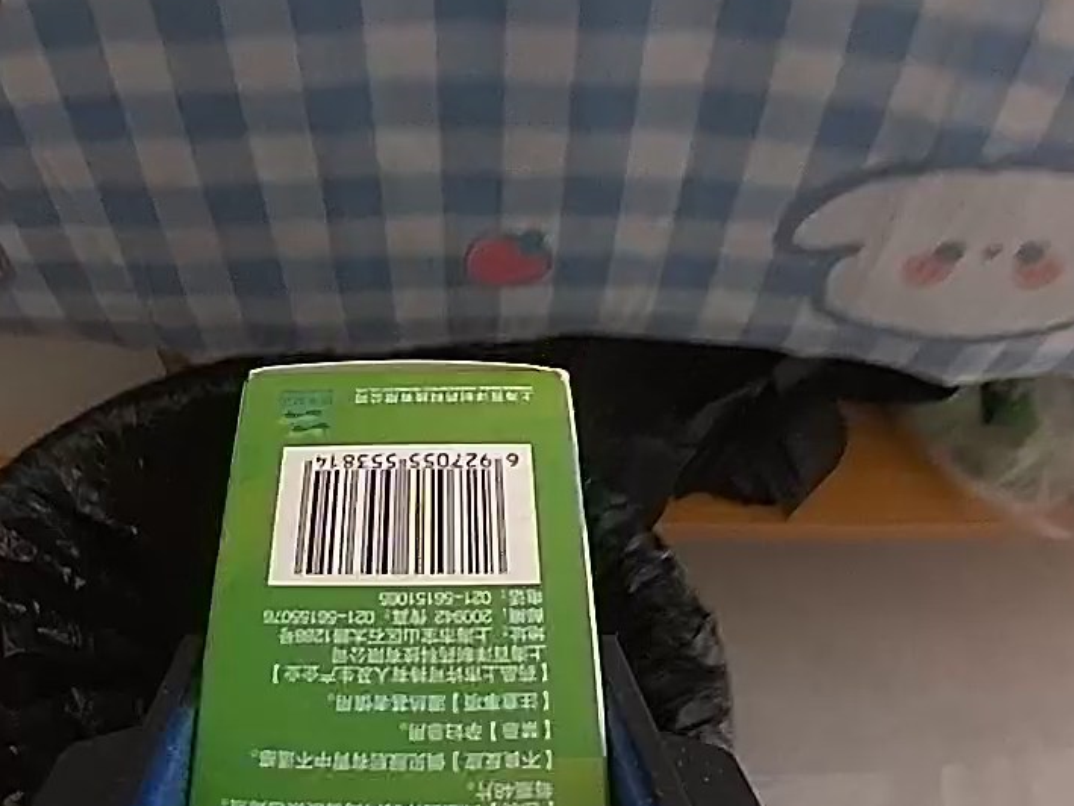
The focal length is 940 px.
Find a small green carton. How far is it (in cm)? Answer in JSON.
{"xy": [397, 762], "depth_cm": 9.8}
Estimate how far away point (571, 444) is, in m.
0.123
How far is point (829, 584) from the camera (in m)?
0.546
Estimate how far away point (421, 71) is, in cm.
19.4
